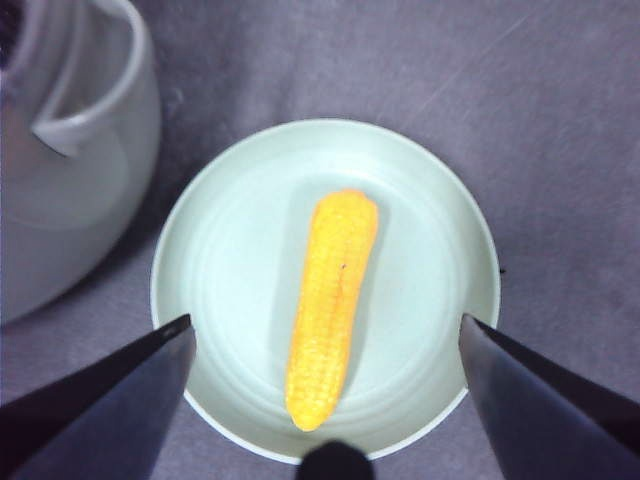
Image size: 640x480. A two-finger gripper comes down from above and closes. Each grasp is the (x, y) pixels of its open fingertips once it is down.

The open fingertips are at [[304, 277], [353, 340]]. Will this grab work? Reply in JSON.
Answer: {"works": false, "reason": "too_narrow"}

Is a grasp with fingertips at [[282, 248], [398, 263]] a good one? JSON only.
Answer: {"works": true}

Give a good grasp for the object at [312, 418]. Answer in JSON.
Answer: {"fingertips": [[284, 298], [372, 313]]}

